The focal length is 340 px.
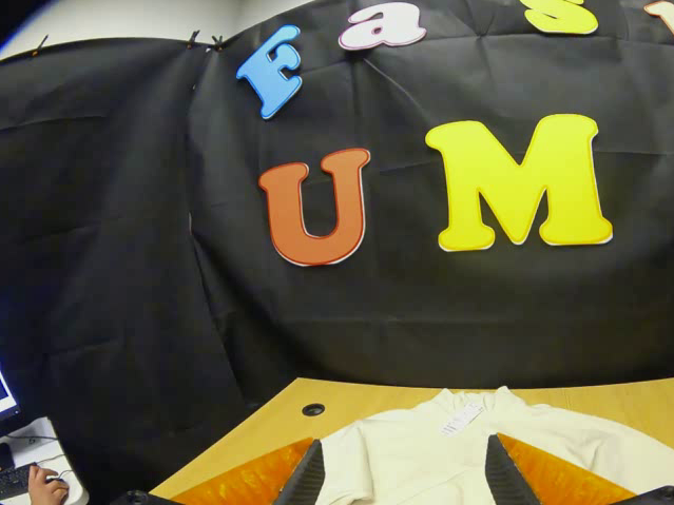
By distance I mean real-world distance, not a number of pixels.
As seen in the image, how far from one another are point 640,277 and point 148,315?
3.858 ft

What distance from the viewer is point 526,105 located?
0.522 metres

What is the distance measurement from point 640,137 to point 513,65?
30.1cm

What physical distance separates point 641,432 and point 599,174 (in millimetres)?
533

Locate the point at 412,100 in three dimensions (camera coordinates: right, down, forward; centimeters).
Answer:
(14.2, -38.2, 65.7)

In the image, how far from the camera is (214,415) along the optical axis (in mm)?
891

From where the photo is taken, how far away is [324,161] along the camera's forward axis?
792 millimetres

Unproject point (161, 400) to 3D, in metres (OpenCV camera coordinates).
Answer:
(-0.544, 0.448, 0.810)

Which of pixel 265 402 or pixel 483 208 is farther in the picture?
pixel 265 402

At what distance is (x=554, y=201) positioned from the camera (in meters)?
0.513

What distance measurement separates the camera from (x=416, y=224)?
0.673 meters

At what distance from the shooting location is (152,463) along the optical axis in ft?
2.391

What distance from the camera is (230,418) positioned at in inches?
36.15

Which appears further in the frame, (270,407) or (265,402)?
(265,402)

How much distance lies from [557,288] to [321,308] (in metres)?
0.533

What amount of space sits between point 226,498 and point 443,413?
598 millimetres

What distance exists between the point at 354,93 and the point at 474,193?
1.360 ft

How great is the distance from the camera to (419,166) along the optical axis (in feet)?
2.170

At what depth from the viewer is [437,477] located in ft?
1.210

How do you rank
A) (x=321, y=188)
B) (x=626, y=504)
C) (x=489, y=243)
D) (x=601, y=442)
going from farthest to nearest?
(x=321, y=188) > (x=489, y=243) > (x=601, y=442) > (x=626, y=504)

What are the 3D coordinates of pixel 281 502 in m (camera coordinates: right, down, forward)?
(-0.024, 0.088, 0.080)

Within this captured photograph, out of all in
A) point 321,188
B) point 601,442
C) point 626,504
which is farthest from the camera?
point 321,188

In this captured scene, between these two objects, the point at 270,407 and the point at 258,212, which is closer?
the point at 270,407
